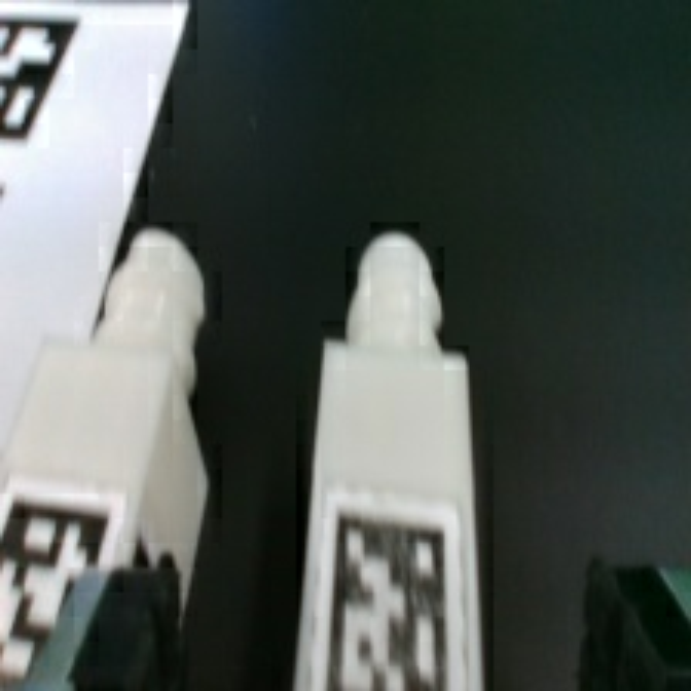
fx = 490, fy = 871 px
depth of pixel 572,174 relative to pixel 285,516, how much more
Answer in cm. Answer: 4.4 centimeters
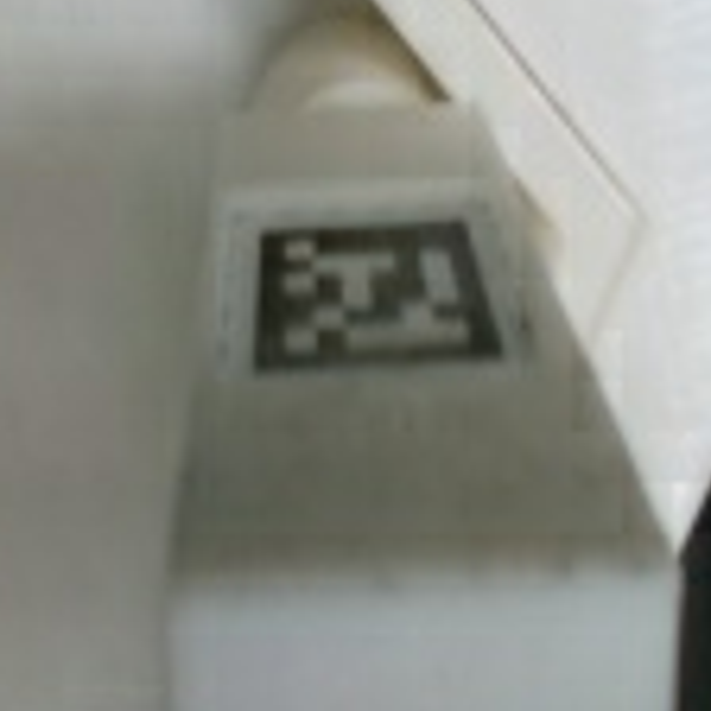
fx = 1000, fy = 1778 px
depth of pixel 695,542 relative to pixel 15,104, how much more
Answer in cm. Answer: 3.0 centimeters
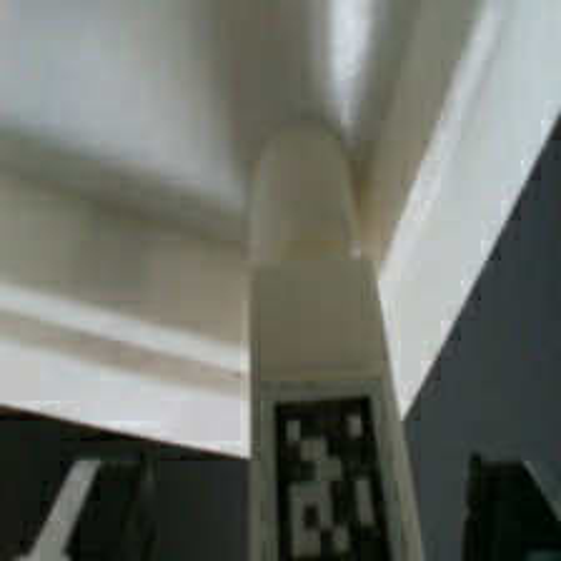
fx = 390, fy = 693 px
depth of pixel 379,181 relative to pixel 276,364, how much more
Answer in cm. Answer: 3.5 centimeters
